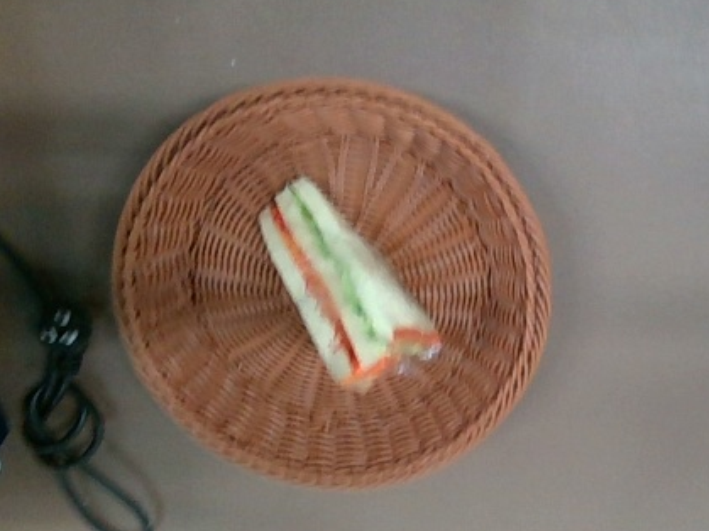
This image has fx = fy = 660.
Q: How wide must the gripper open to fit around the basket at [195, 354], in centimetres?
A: 29.6 centimetres.
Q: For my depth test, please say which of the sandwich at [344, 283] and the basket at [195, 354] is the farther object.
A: The basket.
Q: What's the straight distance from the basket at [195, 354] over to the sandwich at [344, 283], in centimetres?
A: 15.8 centimetres.
